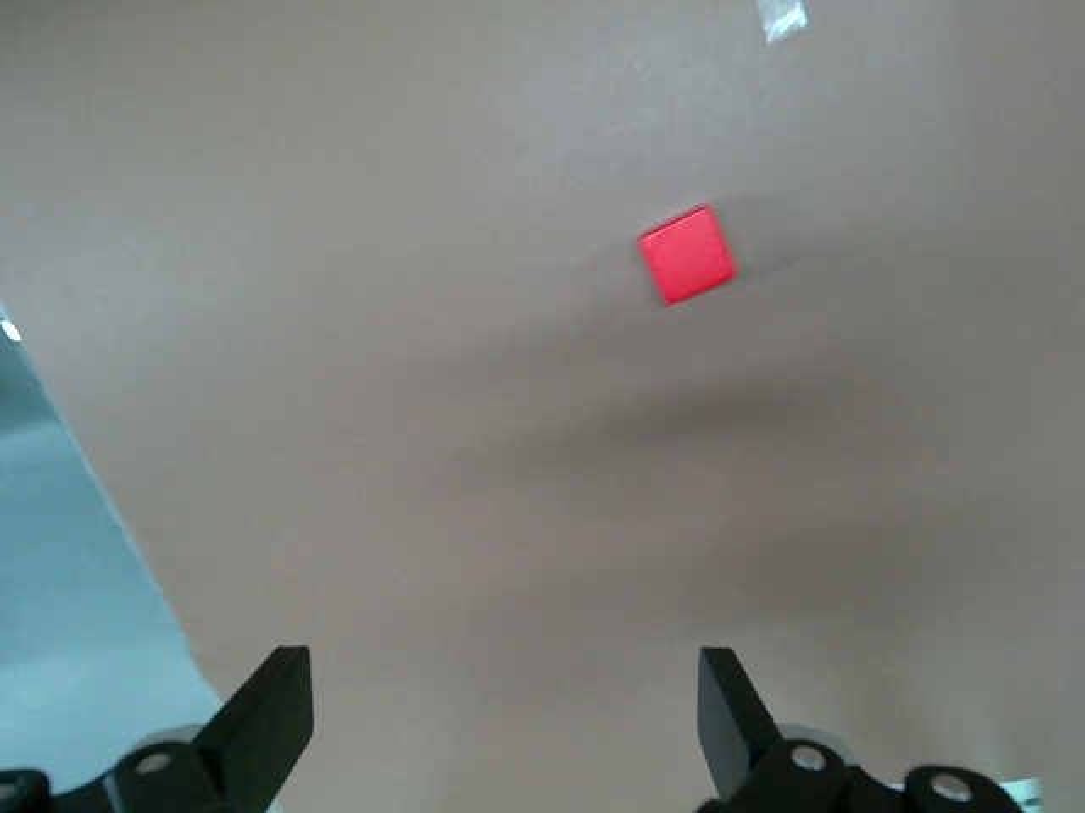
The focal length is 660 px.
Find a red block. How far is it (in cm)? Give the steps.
Pixel: (687, 254)
Edge pixels: (651, 272), (725, 239)
Apparent span = √((725 - 651)² + (272 - 239)²) = 81 px
Actual span ≈ 5.0 cm
Depth = focal length × actual span / apparent span = 660 × 5.0 / 81 = 40.7 cm
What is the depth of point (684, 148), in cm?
43.9
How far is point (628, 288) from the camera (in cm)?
47.7
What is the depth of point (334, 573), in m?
0.612
